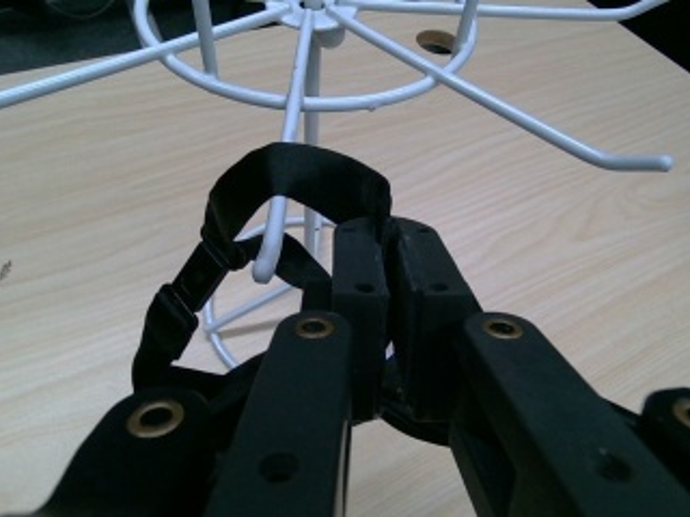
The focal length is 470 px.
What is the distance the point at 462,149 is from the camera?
16.25 inches

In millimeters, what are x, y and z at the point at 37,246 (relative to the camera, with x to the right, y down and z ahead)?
(-212, -8, 320)

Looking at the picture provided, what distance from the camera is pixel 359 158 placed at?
39.5 cm

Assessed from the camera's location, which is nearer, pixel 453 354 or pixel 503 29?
pixel 453 354

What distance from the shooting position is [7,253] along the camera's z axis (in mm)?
315

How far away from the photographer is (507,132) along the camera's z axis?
0.433m

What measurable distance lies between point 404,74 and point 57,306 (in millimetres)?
375

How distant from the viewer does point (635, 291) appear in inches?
13.40

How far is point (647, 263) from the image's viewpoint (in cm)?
35.7

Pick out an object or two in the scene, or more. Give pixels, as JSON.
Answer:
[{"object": "black strap", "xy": [302, 179]}]

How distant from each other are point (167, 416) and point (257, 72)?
449 millimetres

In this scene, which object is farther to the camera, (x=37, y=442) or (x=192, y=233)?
(x=192, y=233)

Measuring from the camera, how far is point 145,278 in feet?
1.029

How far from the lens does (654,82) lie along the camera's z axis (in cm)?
51.2

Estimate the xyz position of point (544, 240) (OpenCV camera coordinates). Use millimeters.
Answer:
(155, -14, 360)

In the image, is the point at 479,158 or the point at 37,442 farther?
the point at 479,158

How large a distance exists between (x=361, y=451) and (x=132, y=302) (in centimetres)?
17.2

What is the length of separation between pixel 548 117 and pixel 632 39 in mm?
231
